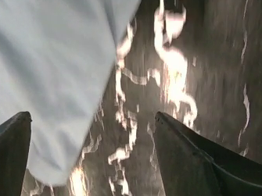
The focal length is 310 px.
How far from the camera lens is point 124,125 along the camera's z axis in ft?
0.91

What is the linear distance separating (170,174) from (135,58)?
140 millimetres

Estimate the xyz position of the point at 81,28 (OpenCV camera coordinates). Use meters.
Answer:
(-0.038, -0.054, 0.232)

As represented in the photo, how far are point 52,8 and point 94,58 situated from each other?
5.1cm

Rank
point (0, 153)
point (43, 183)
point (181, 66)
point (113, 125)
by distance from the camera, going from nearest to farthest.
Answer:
point (0, 153)
point (181, 66)
point (113, 125)
point (43, 183)

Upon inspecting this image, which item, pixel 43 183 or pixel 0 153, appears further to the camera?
pixel 43 183

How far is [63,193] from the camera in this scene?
0.32 m

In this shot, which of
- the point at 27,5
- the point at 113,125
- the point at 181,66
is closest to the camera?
the point at 27,5

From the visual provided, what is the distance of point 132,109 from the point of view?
0.884 ft

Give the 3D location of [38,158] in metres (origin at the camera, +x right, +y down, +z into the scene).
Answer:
(-0.089, 0.059, 0.288)

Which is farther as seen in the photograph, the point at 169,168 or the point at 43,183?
the point at 43,183

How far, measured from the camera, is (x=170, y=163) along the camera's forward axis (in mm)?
124

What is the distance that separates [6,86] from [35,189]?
4.89 inches

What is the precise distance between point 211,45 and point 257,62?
37mm

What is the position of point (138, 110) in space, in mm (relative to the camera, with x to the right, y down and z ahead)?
(6, 11, 269)

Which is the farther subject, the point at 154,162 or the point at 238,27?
the point at 154,162

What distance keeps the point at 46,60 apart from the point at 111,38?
0.06 m

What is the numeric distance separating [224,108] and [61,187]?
18.1 centimetres

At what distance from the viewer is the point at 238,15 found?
0.23 meters

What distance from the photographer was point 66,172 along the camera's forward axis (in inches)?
11.53

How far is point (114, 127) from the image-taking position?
0.918 ft

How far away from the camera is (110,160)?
0.30 metres

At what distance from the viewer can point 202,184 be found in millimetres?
89
